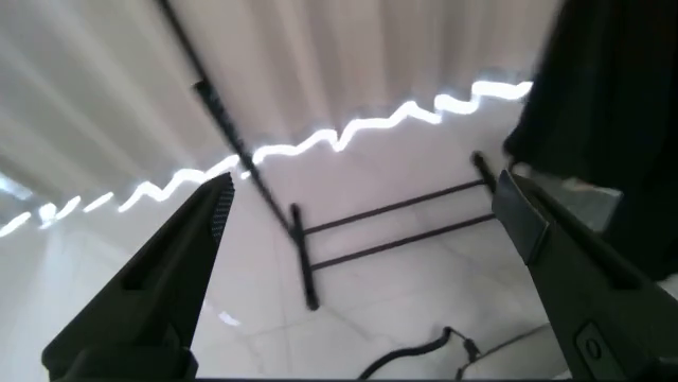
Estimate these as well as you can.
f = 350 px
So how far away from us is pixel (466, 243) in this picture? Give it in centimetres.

113.0 cm

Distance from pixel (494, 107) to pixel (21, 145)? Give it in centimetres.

175.4 cm

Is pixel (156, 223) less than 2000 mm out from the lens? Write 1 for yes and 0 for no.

1

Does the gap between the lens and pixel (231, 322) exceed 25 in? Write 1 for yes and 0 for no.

1

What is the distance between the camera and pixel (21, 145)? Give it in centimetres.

114.8 cm

